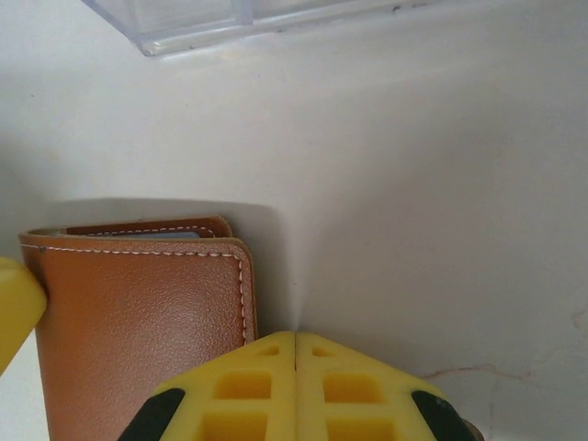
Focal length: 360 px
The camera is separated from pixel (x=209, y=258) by 8.4 centimeters.
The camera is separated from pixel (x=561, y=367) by 7.5 centimeters.
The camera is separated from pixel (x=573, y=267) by 7.1 centimeters.
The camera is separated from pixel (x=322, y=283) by 8.9 centimeters.
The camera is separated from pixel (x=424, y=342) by 8.3 centimeters.
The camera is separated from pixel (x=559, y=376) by 7.5 centimeters.
